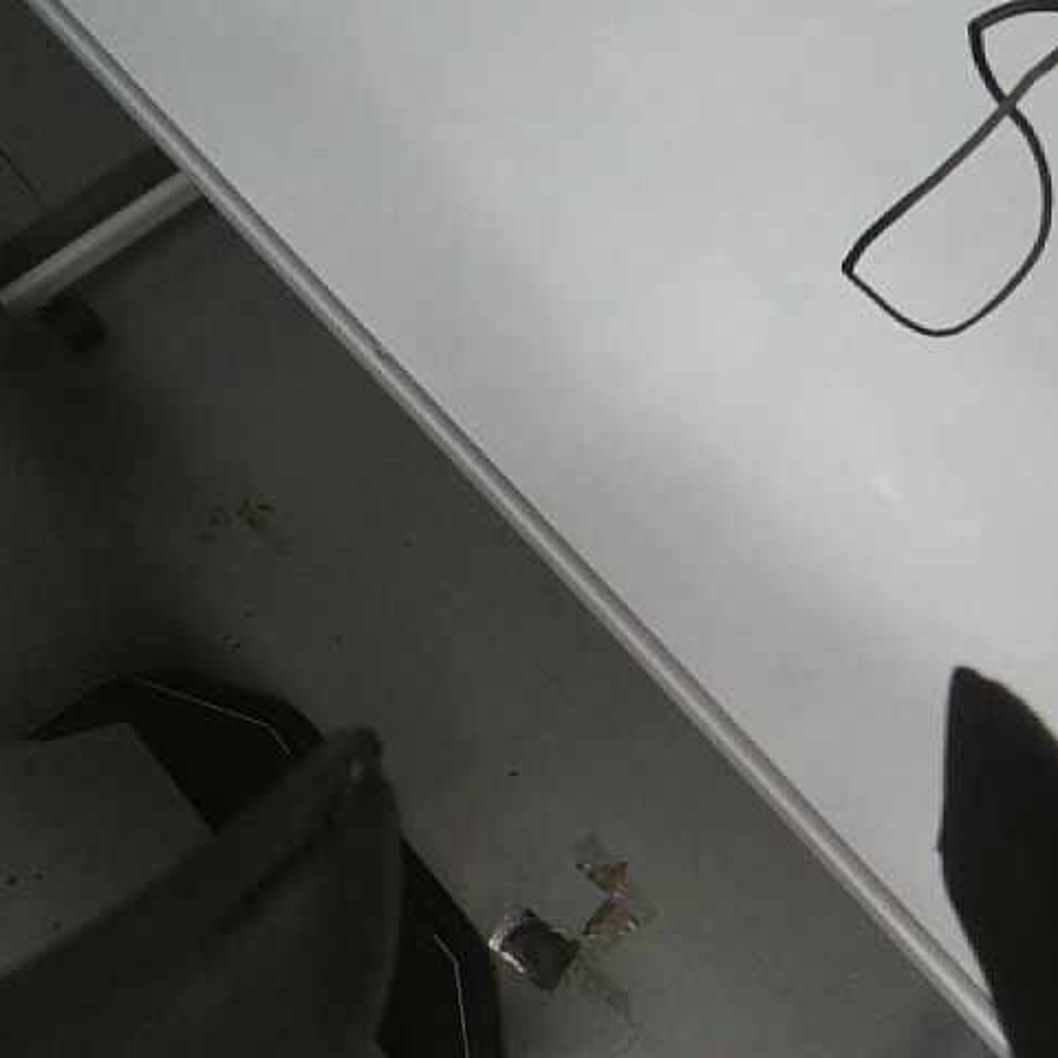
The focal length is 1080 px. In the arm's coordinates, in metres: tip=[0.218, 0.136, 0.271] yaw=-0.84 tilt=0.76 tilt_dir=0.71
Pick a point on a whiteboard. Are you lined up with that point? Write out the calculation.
Whiteboard: at (686, 289)
Spot straight below the gripper: (654, 948)
Error right in the picture ≈ 0.013 m
Error up in the picture ≈ 0.198 m
Picture right, in the arm's axes = (cos(yaw), sin(yaw)) = (cos(-0.84), sin(-0.84)) = (0.667, -0.745)
Picture up, in the arm's axes = (-sin(yaw), cos(yaw)) = (0.745, 0.667)
Move = error right × picture right + error up × picture up = 0.013 × (0.667, -0.745) + 0.198 × (0.745, 0.667) = (0.156, 0.122) m
Target = tip + move = (0.218, 0.136) + (0.156, 0.122) = (0.374, 0.258) m
Length of the move = √(0.156² + 0.122²) = 0.198 m
Lined up (within 0.02 m)? 0.198 ≥ 0.02, so no
